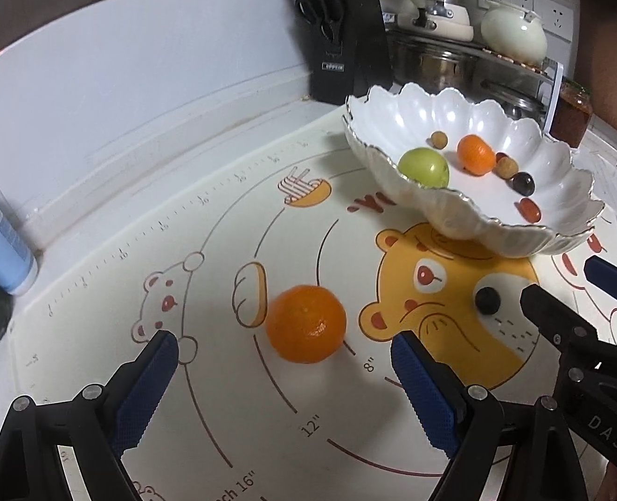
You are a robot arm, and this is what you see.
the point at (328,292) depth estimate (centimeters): 16.4
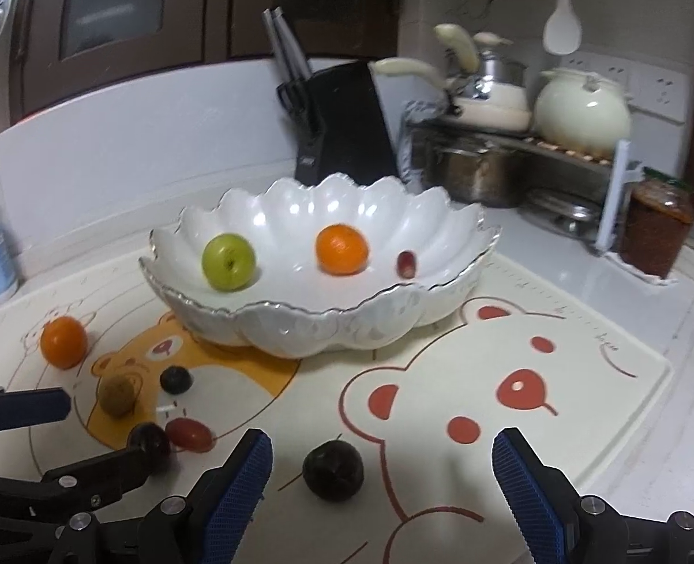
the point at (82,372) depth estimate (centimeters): 22.3
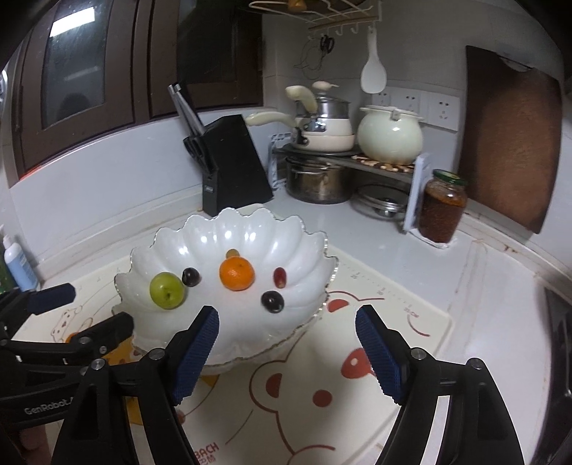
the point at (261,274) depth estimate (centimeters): 33.2
